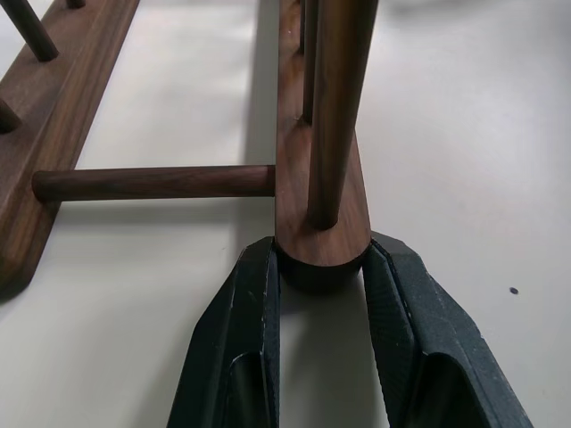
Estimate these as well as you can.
[request] Guess how far point [212, 229] is from the lens. (in cm)
[reply] Approx. 11 cm
[request] Guess how far point [289, 38] is from the lens. (in cm)
[reply] Approx. 13 cm
[request] Guess how far point [258, 369] is from the lens. (in cm)
[reply] Approx. 6 cm
[request] Guess how far point [260, 158] is from the lens. (in cm)
[reply] Approx. 13 cm
[request] Guess how far point [410, 411] is from the lens. (in cm)
[reply] Approx. 6 cm
[request] Guess how far point [146, 380] is from the lens. (in cm)
[reply] Approx. 9 cm
[request] How much distance separates the camera from point [425, 242] in cm?
[reply] Approx. 11 cm
[request] Can you measure point [212, 229] to point [425, 242] in cm?
[reply] Approx. 6 cm
